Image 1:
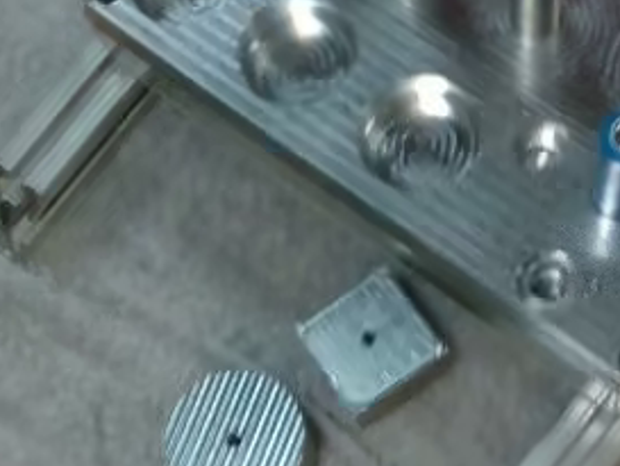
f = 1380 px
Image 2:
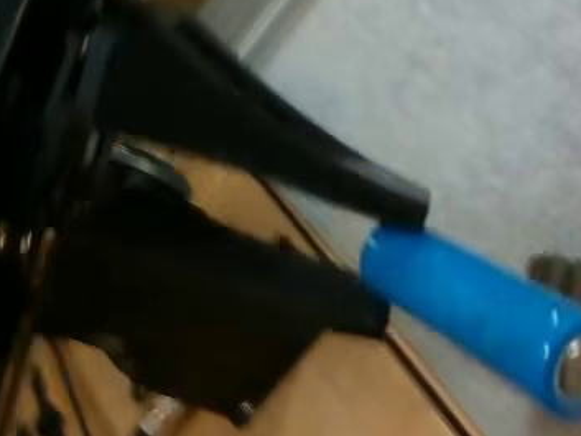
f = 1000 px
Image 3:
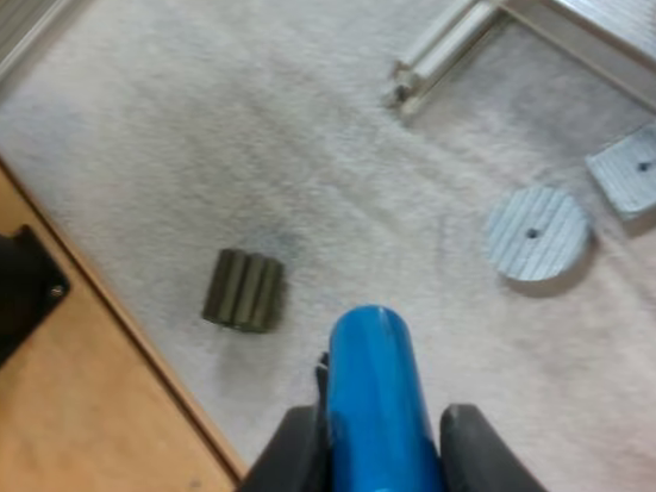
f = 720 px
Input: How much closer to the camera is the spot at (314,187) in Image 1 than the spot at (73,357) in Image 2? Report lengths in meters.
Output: 0.234 m
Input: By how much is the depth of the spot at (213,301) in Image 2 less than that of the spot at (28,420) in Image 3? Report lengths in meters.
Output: 0.277 m
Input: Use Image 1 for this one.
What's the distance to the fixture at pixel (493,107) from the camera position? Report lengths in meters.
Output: around 0.462 m
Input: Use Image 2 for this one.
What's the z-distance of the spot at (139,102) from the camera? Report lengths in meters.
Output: around 0.195 m
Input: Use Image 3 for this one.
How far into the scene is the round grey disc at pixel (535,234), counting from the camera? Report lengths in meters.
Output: around 0.353 m
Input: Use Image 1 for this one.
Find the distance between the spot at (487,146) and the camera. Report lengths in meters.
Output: around 0.458 m
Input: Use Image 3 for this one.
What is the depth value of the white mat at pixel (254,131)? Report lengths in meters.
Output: around 0.489 m
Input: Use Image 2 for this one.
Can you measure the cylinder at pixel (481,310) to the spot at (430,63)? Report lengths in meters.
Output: around 0.416 m
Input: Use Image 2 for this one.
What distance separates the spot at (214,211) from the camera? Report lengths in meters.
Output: around 0.673 m
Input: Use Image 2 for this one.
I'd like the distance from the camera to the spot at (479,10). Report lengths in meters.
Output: around 0.570 m
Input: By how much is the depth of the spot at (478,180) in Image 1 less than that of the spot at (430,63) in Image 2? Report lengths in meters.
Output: 0.126 m
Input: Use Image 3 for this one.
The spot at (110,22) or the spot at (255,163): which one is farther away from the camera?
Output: the spot at (110,22)
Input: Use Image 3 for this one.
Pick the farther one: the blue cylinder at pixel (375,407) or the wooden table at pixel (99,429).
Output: the wooden table
